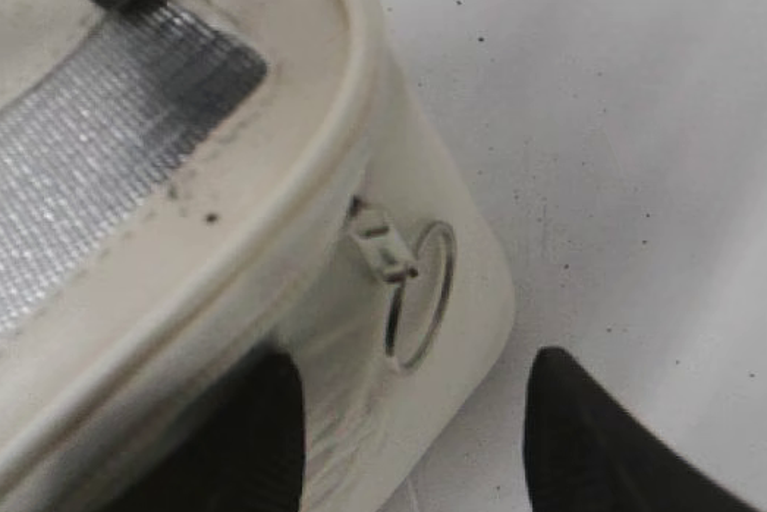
Question: How far away from the fingertips is the zipper at (387, 251)? No need to be exact.
Answer: roughly 28 mm

